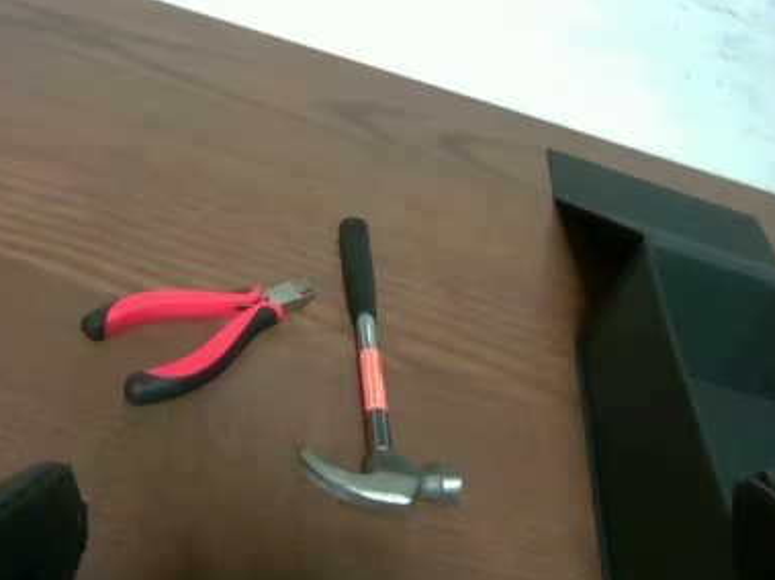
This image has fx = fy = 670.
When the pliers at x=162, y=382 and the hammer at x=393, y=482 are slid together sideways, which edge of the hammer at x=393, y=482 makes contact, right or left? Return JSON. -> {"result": "left"}
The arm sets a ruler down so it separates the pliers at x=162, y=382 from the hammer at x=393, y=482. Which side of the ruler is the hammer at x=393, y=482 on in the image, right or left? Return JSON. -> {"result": "right"}
